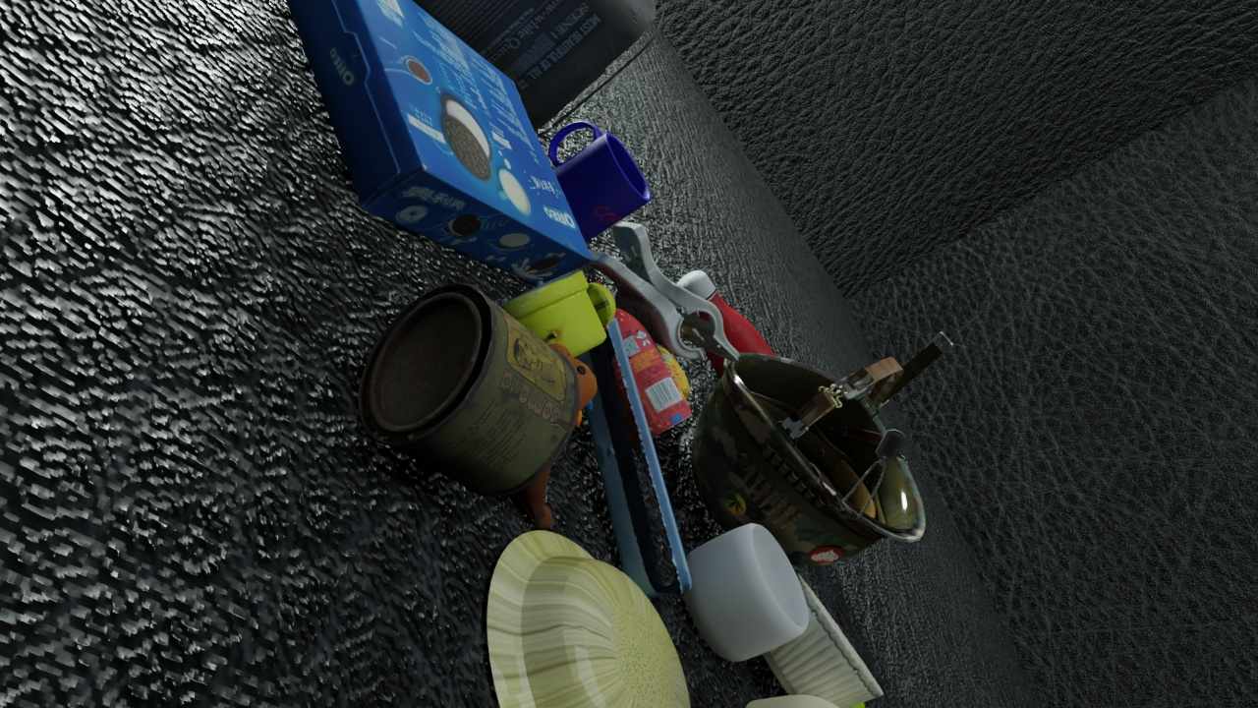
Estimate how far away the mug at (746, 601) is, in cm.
71.6
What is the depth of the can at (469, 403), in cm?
46.9
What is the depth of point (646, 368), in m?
0.723
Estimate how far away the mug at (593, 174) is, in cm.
90.5
